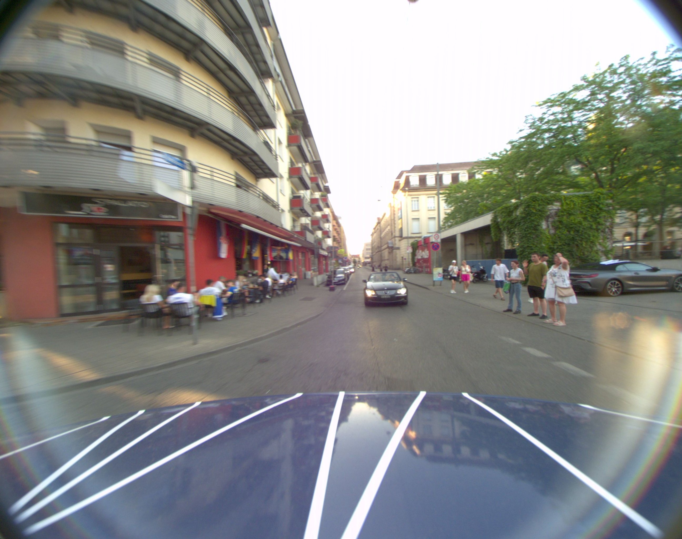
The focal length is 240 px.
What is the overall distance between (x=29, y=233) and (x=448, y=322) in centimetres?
1299

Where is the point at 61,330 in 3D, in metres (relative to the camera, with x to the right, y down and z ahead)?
(-8.07, 1.68, 6.88)

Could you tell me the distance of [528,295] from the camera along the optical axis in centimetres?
685

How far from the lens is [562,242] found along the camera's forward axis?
12.8m

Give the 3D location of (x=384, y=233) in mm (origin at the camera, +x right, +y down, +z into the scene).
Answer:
(13904, -12561, 78537)

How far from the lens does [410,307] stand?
31.1ft

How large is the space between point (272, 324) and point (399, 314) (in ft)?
13.7

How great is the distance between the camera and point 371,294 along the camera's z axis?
31.4ft

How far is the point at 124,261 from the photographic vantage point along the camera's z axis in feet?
48.0

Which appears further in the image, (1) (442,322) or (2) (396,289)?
(2) (396,289)

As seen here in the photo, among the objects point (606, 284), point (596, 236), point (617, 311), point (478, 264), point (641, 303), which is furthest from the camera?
point (478, 264)

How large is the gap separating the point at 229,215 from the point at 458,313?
9.48 meters

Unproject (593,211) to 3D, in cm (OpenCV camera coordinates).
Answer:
(1336, -324, 1275)

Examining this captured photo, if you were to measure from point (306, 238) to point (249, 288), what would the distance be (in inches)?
451

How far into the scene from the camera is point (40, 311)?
24.2ft

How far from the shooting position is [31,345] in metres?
5.64

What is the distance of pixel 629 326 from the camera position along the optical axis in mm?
5918

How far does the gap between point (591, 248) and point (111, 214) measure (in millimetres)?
20868

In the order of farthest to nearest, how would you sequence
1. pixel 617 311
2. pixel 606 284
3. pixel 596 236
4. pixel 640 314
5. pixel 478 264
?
pixel 478 264, pixel 596 236, pixel 606 284, pixel 617 311, pixel 640 314

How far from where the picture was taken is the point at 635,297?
9.50 m

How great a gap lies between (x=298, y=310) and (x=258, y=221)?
474 cm

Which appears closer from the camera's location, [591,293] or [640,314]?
[640,314]
